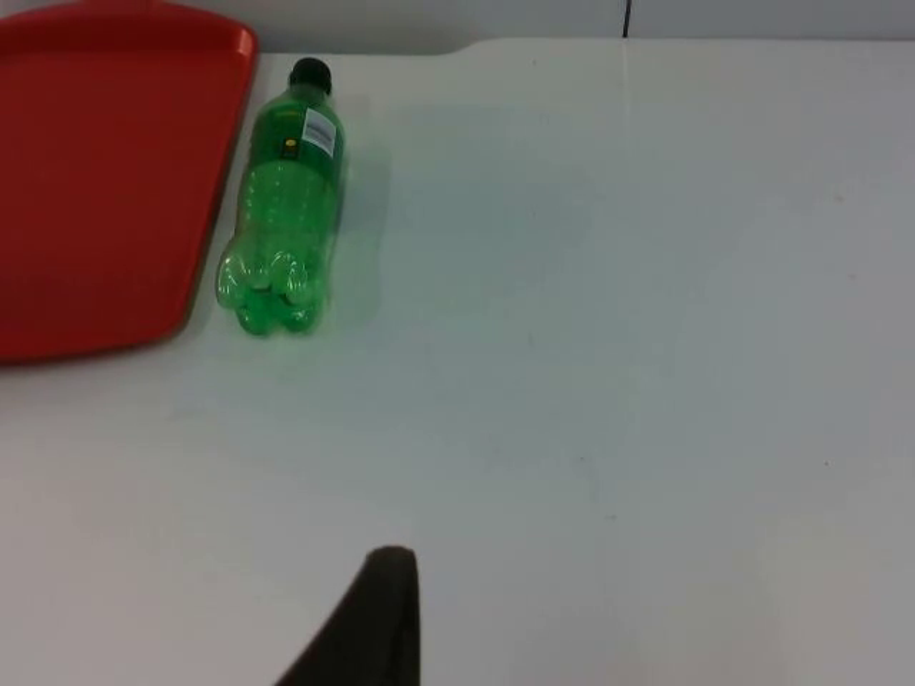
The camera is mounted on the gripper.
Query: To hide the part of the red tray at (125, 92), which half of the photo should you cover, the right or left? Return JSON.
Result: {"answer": "left"}
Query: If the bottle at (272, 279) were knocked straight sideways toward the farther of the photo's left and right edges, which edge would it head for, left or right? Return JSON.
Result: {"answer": "right"}
